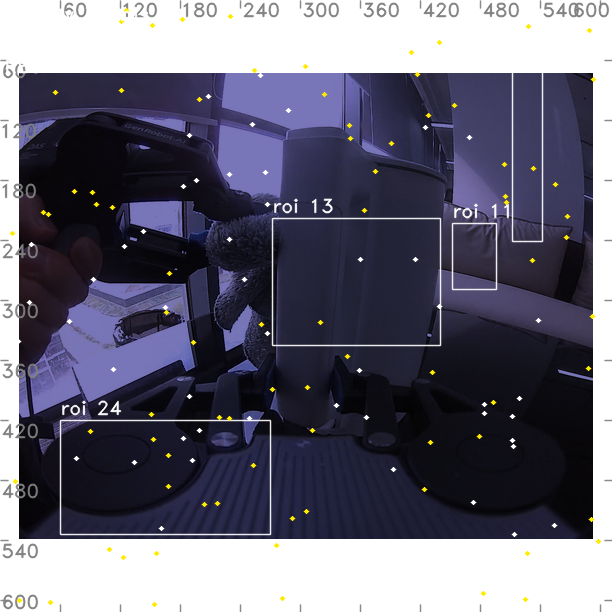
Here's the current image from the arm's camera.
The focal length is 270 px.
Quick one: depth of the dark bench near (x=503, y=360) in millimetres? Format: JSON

{"answer_mm": 334}

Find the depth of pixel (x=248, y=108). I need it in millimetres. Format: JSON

{"answer_mm": 1187}

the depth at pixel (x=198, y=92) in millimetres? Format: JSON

{"answer_mm": 777}

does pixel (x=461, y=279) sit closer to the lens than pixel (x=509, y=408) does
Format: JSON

{"answer": false}

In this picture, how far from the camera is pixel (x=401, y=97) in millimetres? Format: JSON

{"answer_mm": 2588}

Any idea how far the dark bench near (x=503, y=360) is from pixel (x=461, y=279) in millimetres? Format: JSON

{"answer_mm": 794}

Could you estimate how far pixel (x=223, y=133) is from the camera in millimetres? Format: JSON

{"answer_mm": 1131}

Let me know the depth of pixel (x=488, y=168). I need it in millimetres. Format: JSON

{"answer_mm": 1159}

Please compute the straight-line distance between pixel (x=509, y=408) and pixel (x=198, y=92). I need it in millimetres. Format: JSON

{"answer_mm": 1335}

